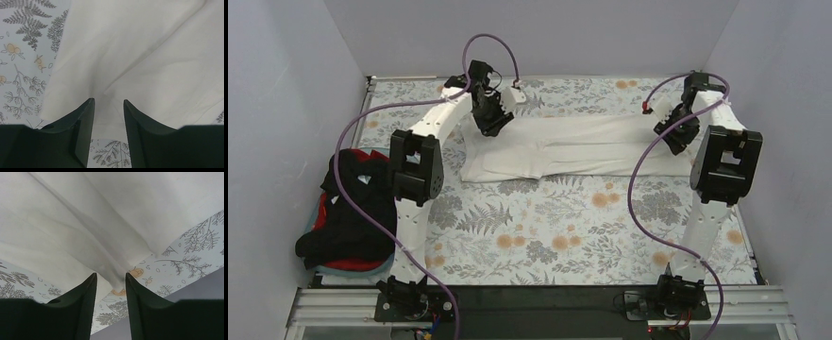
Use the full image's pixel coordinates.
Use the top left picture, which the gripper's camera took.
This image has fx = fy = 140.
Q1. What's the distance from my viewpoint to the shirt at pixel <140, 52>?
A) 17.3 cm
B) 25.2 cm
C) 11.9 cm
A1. A)

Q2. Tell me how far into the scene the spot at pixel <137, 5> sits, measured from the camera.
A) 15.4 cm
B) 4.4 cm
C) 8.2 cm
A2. A)

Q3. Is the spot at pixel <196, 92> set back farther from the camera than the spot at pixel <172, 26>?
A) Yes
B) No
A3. A)

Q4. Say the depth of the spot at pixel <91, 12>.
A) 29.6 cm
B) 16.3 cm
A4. B)

